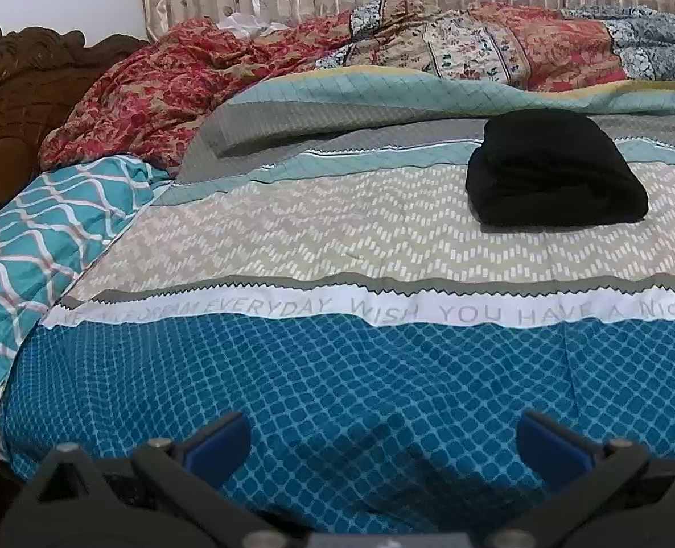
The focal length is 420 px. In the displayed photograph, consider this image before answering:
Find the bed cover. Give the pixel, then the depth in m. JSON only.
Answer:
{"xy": [321, 233], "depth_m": 0.474}

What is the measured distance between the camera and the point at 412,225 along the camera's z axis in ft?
1.506

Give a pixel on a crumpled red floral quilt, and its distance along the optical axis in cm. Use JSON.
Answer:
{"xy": [162, 92], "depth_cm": 87.0}

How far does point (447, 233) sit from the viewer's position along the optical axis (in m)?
0.428

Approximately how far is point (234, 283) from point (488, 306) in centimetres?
25.4

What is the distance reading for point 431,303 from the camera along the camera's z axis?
348mm

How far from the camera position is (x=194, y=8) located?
1.243m

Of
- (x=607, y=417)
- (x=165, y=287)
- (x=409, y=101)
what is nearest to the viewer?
(x=607, y=417)

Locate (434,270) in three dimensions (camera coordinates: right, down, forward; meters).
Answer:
(0.089, -0.003, 0.384)

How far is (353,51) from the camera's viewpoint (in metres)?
0.837

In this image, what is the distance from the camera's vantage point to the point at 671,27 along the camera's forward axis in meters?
0.643

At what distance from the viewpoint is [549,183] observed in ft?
1.316

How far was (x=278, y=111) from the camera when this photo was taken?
2.596 feet

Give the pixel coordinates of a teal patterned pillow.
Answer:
(8,267)

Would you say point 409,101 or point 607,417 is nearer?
point 607,417

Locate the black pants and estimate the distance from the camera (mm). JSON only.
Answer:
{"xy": [552, 177], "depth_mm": 398}

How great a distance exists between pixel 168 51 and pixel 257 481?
1074mm

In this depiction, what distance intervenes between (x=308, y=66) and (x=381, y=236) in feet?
1.999

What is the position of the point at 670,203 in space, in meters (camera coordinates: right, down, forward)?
(0.385, -0.096, 0.384)

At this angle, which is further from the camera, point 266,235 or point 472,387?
point 266,235

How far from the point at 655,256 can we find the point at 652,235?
0.137 ft
